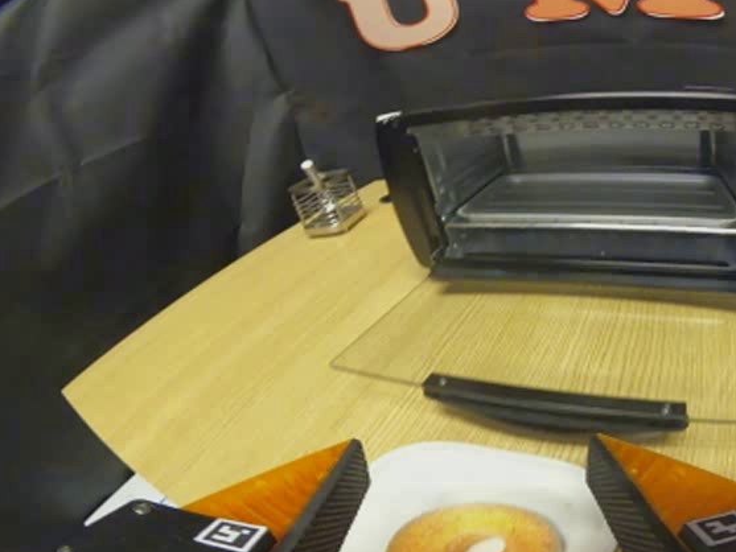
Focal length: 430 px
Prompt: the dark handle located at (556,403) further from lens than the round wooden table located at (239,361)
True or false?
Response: False.

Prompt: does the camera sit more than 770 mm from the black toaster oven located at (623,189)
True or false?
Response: False.

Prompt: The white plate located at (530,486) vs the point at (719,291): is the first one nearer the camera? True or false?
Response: True.

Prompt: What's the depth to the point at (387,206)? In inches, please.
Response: Around 27.4 in.

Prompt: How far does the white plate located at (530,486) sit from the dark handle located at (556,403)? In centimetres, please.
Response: Straight line: 5.1 cm.

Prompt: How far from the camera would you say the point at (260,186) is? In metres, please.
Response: The point at (260,186) sits about 1.061 m away.

